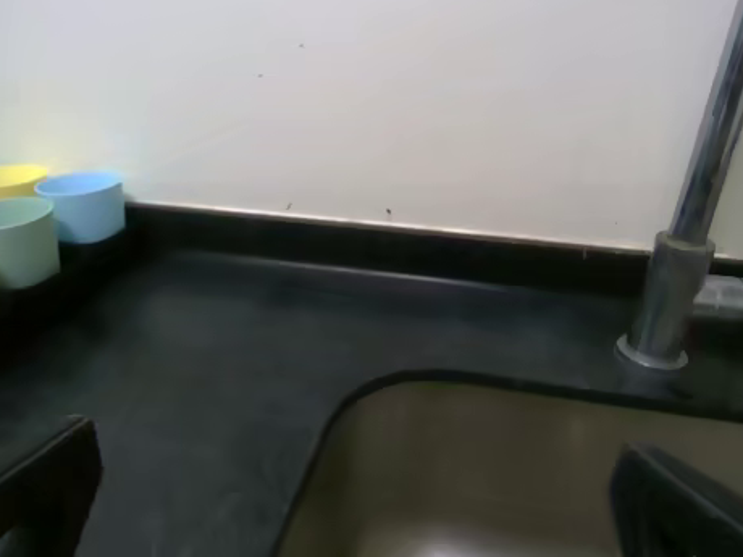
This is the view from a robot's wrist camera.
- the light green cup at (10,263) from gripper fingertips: 416 millimeters
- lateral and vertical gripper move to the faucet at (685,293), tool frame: Right: 221 millimeters / down: 106 millimeters
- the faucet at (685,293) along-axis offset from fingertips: 243 millimeters
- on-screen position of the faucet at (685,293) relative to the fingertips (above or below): Above
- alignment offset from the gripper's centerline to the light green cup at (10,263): Left: 275 millimeters / down: 113 millimeters
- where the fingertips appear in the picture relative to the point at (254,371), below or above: Below
